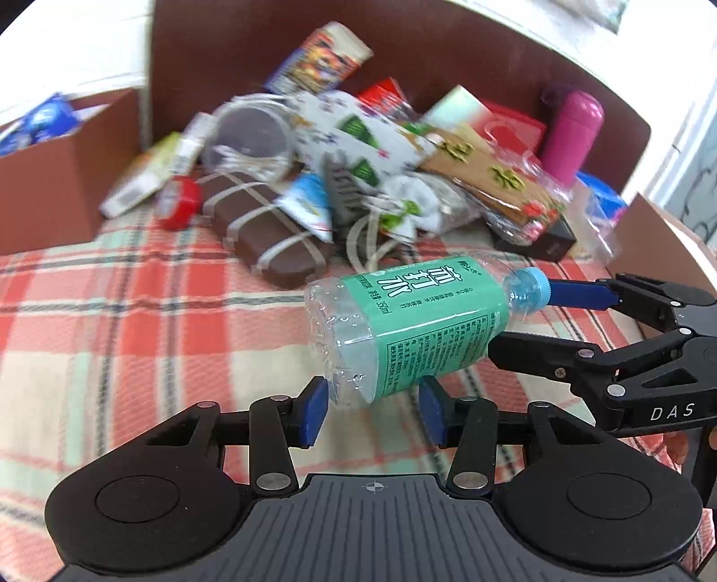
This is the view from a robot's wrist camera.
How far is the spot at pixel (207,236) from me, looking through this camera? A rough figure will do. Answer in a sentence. From the viewpoint of this photo, the spot at pixel (207,236) is 26 cm away.
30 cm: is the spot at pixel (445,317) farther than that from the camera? No.
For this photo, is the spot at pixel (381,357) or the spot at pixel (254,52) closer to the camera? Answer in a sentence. Depth-wise, of the spot at pixel (381,357) and the spot at pixel (254,52), the nearer is the spot at pixel (381,357).
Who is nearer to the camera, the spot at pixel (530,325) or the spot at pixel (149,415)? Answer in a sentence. Of the spot at pixel (530,325) and the spot at pixel (149,415), the lower depth value goes to the spot at pixel (149,415).
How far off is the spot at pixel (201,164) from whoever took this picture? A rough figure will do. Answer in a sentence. Looking through the camera, the spot at pixel (201,164) is about 29 cm away.
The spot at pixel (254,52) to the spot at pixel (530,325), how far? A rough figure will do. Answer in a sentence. In the real scene, the spot at pixel (254,52) and the spot at pixel (530,325) are separated by 40 cm, point to point.
